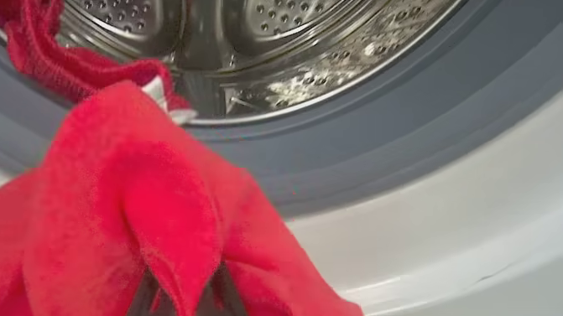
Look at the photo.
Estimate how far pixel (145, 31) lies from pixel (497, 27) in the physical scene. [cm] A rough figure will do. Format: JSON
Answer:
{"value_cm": 38}
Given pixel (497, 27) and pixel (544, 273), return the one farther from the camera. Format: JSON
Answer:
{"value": "pixel (544, 273)"}
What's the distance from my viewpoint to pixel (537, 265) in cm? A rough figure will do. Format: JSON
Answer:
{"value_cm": 23}
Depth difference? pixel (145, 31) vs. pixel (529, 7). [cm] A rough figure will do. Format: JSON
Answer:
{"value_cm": 29}
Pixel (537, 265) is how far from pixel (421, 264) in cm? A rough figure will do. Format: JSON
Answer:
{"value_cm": 5}
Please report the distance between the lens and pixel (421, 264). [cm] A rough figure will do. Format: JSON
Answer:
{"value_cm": 24}
